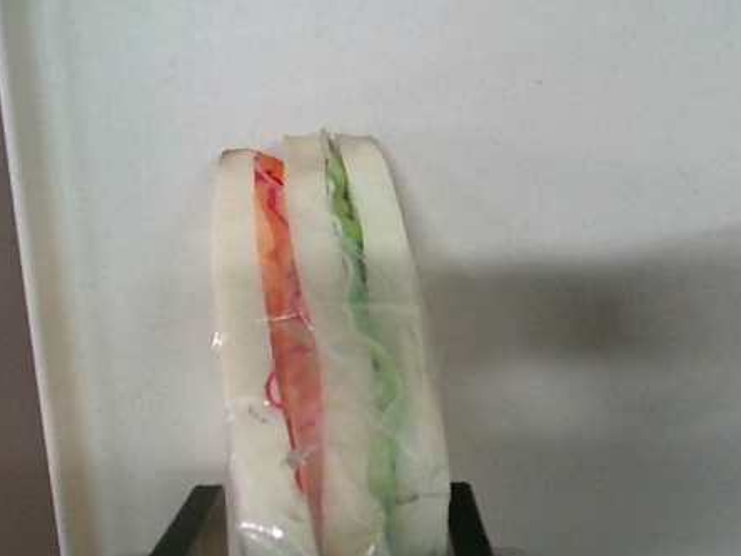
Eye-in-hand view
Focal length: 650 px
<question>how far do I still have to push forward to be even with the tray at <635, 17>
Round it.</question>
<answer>4 cm</answer>
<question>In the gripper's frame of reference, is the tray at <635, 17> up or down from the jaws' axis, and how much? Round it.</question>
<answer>12 cm up</answer>
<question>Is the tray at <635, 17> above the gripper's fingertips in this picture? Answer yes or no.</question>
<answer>yes</answer>
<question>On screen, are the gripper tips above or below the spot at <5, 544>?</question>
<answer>above</answer>
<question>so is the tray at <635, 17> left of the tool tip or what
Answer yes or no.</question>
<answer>no</answer>
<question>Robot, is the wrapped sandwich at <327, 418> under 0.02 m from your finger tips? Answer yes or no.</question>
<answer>no</answer>
